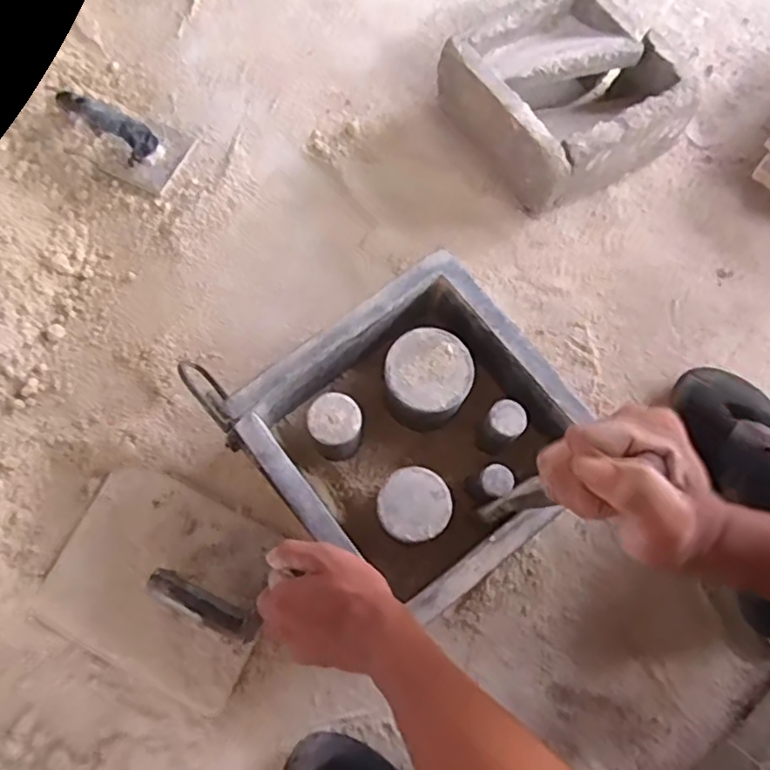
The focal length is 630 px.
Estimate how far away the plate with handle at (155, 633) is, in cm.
57.1
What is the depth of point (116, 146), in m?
0.693
